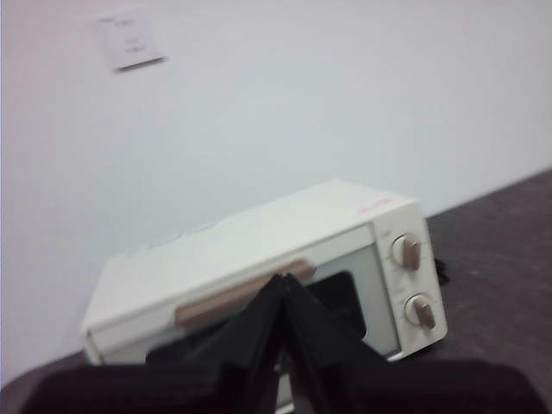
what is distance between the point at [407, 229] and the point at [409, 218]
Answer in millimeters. Approx. 13 mm.
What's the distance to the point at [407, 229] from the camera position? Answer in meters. Approx. 0.431 m.
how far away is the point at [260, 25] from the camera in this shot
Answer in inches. Approx. 29.1 in.
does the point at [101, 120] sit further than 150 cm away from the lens No.
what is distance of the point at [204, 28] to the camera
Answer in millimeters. Approx. 713 mm.
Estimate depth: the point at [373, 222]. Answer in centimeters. Approx. 41.7 cm.
